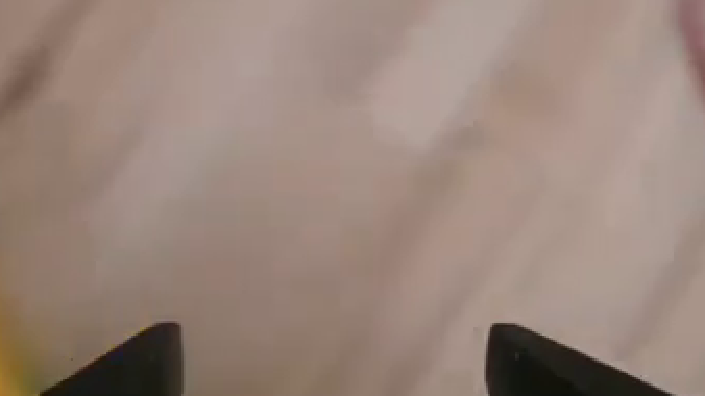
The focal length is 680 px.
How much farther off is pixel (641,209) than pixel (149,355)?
Something like 8.6 cm.
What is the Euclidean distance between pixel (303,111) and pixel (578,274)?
7.7 cm or so.
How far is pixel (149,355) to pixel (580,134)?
Around 12.6 cm, point to point.
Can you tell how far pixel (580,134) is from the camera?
Roughly 17.6 cm.
